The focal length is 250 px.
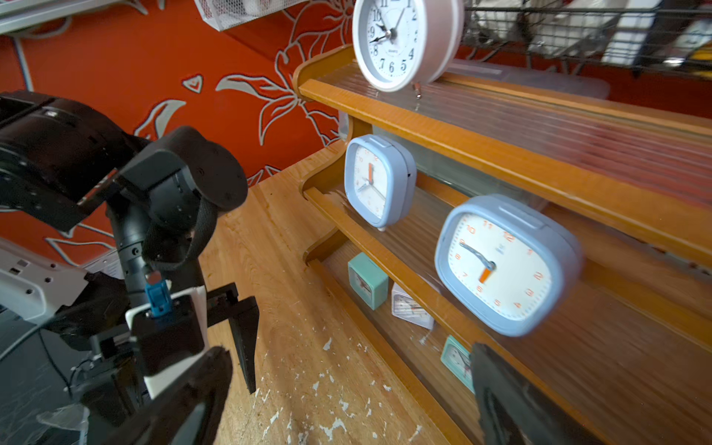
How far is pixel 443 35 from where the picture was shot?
7.40 inches

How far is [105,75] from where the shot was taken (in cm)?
48.5

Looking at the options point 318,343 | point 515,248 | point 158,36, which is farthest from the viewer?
point 158,36

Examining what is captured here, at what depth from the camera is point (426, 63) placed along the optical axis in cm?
19.7

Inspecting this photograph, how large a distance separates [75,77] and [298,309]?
579 millimetres

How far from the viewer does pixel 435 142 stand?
179mm

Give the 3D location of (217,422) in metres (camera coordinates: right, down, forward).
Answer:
(-0.046, 0.068, 0.088)

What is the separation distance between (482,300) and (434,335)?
171 millimetres

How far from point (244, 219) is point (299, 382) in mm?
388

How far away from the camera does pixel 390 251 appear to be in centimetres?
28.5

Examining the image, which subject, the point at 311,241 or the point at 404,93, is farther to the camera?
the point at 311,241

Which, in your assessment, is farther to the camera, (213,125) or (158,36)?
(213,125)

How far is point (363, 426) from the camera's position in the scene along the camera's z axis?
313 millimetres

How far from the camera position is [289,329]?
1.359 ft

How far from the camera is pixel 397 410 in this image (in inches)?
12.52

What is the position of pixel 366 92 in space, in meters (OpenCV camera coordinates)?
(0.019, -0.122, 0.263)

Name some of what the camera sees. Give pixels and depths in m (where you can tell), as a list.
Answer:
- whitish cube (410, 306)
- teal cube (368, 285): 0.361 m

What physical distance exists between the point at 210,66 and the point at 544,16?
2.025 ft
